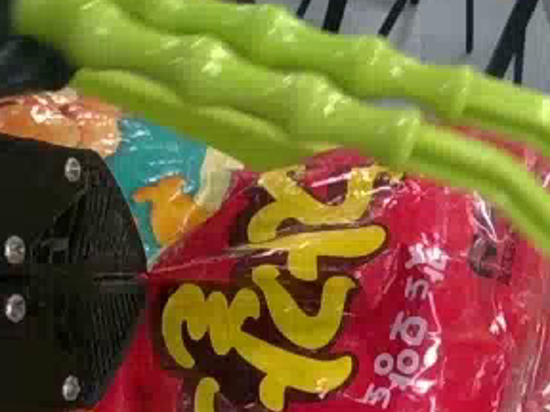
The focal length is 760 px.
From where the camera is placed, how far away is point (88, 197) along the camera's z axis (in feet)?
0.530

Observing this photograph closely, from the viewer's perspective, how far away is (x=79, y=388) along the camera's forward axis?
15.5 centimetres

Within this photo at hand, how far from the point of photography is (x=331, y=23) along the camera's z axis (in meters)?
1.403

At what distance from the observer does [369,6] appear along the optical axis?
2.372 metres
